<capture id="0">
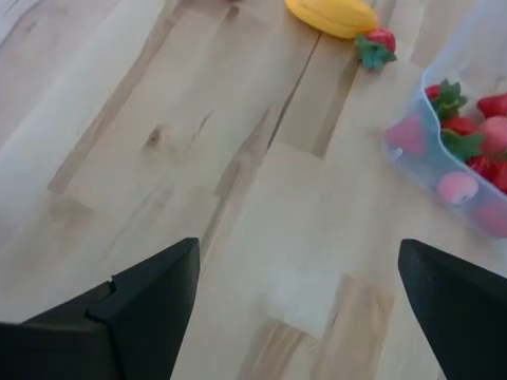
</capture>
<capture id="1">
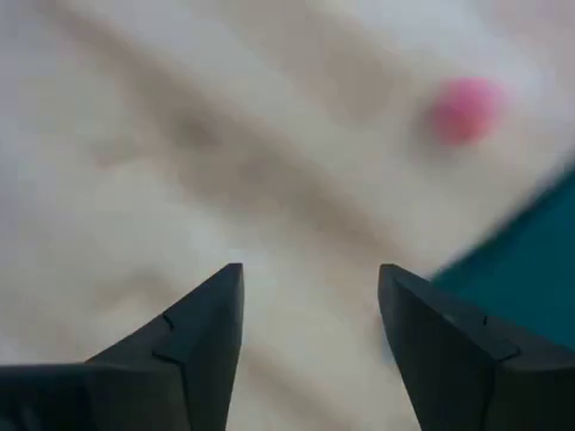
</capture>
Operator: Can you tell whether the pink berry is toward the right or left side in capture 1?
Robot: Right
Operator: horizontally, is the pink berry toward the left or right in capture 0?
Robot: Right
